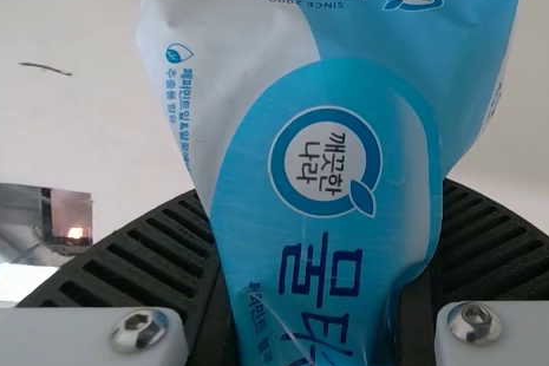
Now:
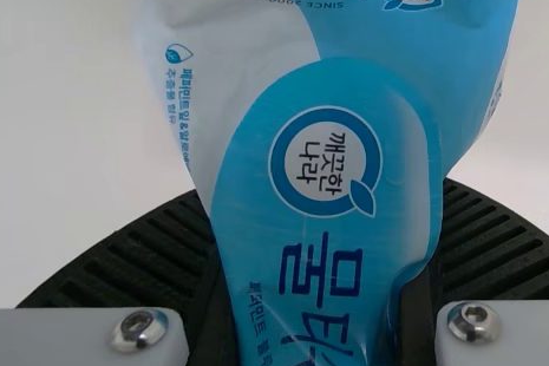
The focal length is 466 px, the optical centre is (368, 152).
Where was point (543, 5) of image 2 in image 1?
out of view
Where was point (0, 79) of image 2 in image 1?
out of view
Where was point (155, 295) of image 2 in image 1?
on the gripper
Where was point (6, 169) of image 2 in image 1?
[541, 50]
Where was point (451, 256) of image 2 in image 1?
on the gripper
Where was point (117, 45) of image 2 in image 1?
out of view
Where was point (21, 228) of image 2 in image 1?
[545, 119]
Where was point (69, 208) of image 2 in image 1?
out of view
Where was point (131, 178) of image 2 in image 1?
out of view
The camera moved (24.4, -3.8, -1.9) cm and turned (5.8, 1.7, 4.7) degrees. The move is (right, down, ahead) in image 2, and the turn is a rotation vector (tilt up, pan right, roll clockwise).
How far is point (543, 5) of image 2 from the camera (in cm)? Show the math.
In image 1: out of view, so can't triangulate
Estimated depth ≈ 21.8 cm
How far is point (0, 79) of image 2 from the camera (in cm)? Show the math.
In image 1: out of view, so can't triangulate
Estimated depth ≈ 22.1 cm
